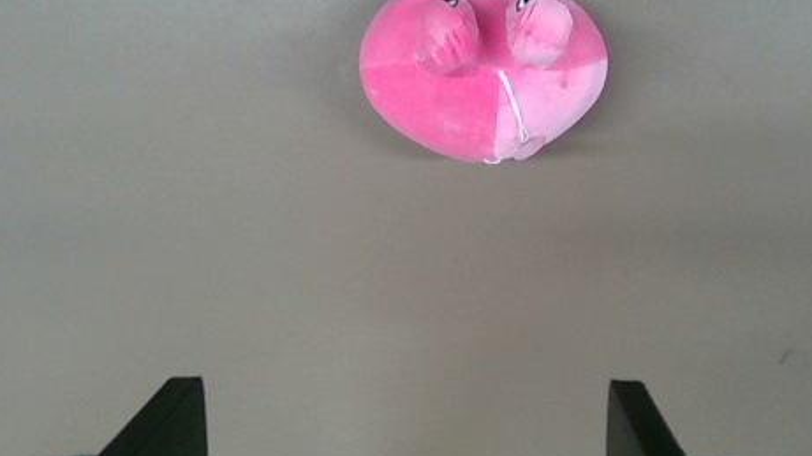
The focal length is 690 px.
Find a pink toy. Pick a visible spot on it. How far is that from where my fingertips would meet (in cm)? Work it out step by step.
Where the fingertips would meet: at (406, 420), depth: about 16.4 cm
Pink toy: at (485, 66), depth: about 47.7 cm
Ahead = object depth - fingertip depth = 47.7 - 16.4 = 31.3 cm
Right of the fingertips: about 3.5 cm
Down from the fingertips: about -13.0 cm
Straight-line distance = sqrt(ahead^2 + right^2 + down^2) = sqrt(31.3^2 + 3.5^2 + (-13.0)^2) = 34.1 cm
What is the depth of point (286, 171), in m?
0.633
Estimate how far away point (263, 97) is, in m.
0.622
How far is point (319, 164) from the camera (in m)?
0.631
